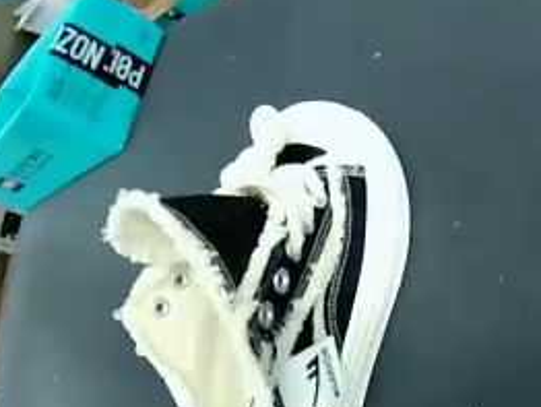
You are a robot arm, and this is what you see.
Straight-line distance, the surface at (246, 50) to the surface at (360, 133): 239 mm.
The distance from the surface at (399, 199) to the surface at (228, 131) is 203 mm.
The camera is separated from the surface at (333, 317) by 205 mm.
The distance from the camera to the surface at (399, 199) comes out to 238 mm.
